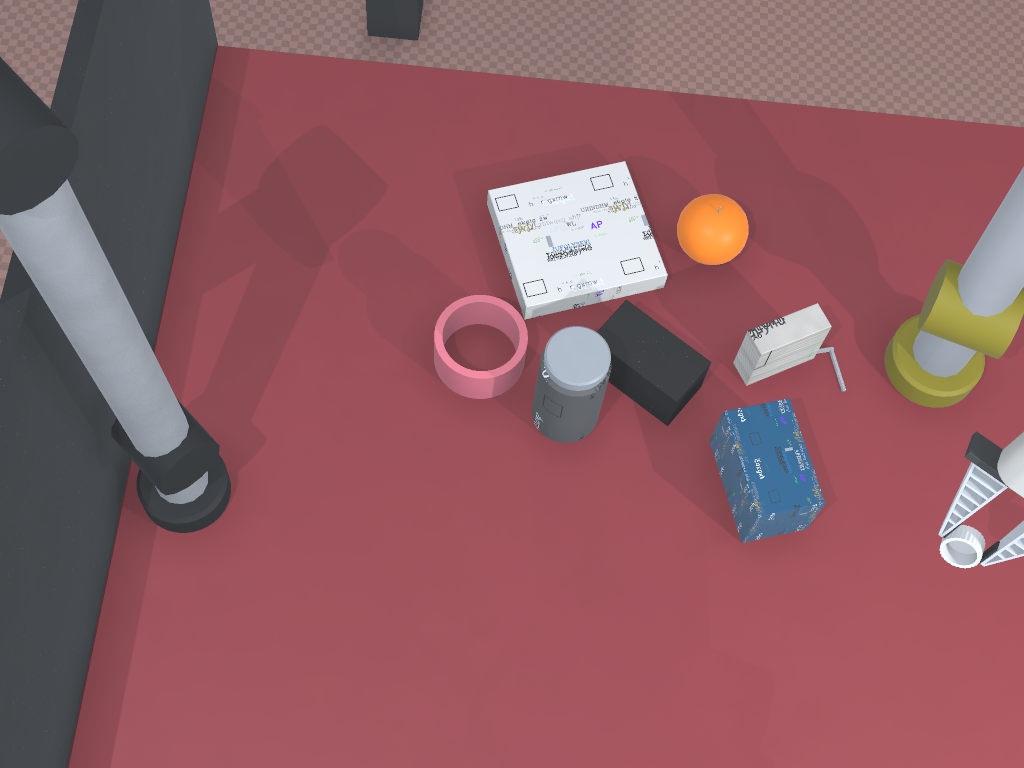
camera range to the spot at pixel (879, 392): 1.47 metres
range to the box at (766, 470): 1.35 metres
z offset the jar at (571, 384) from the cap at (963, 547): 0.26 metres
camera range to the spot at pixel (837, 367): 1.48 metres
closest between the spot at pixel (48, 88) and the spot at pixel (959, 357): the spot at pixel (959, 357)
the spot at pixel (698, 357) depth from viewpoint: 1.41 metres
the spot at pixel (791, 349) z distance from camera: 1.42 metres
